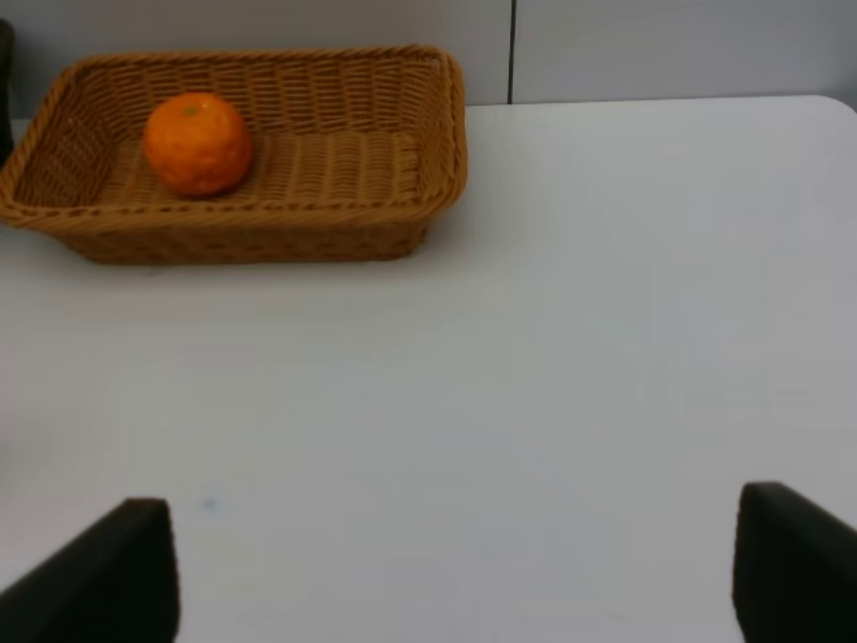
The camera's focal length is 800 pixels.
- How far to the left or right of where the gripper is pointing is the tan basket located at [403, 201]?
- left 1.7 cm
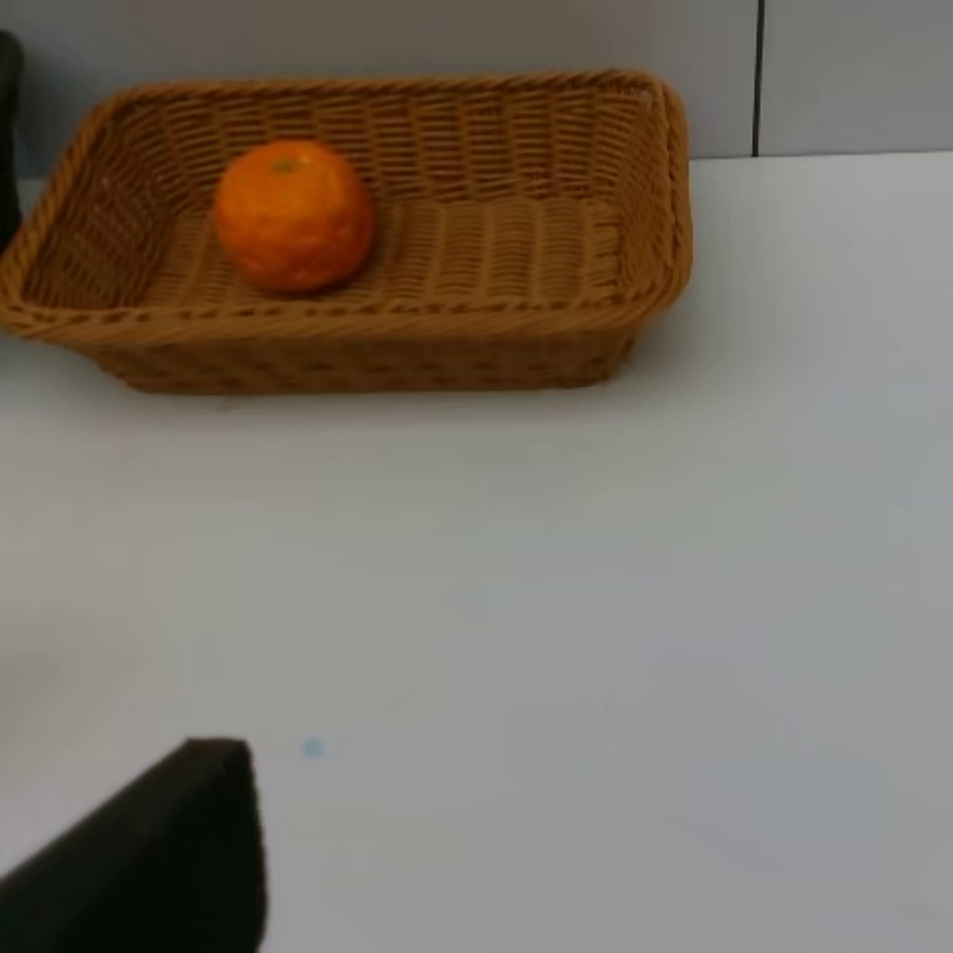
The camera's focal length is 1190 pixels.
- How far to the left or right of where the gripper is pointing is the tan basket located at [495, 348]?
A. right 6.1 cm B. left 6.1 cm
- B
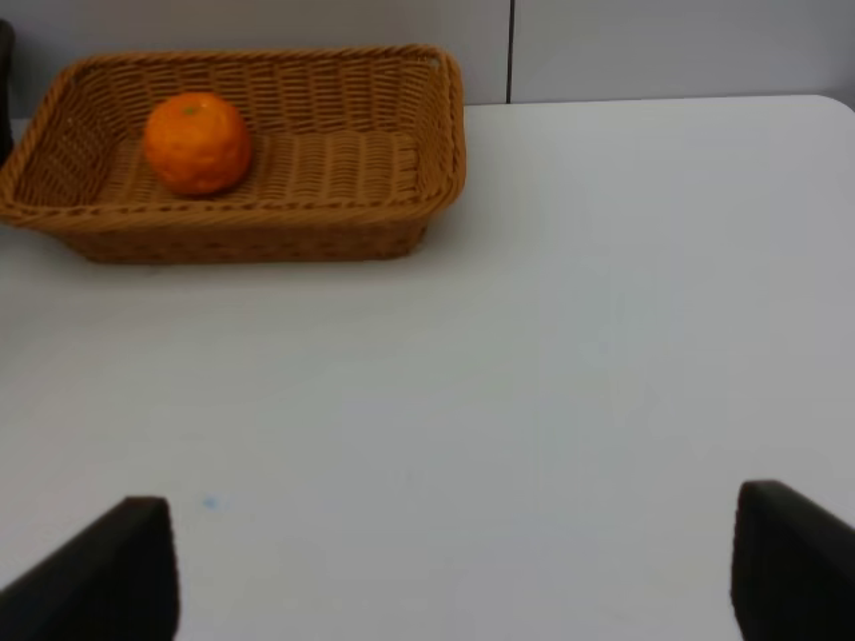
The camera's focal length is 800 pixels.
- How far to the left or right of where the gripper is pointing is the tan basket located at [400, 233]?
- left 1.9 cm
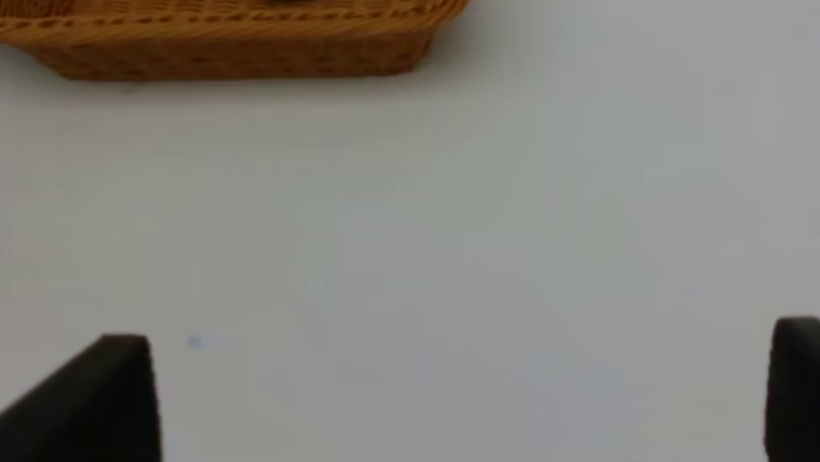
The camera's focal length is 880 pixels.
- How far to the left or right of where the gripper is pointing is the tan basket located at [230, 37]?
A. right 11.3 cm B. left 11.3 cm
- B
